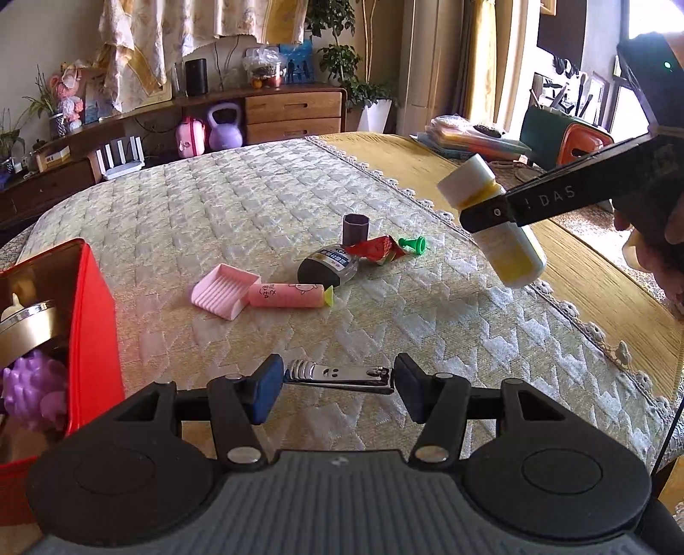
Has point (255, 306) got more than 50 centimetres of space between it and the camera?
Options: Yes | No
No
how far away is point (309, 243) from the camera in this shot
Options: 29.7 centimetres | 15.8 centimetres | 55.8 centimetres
29.7 centimetres
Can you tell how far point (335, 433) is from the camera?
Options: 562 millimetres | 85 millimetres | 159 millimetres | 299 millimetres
159 millimetres
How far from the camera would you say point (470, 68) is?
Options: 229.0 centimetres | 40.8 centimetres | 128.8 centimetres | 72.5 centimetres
128.8 centimetres
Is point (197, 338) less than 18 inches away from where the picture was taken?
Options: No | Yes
Yes
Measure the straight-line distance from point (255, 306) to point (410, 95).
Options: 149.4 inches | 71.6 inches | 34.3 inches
71.6 inches
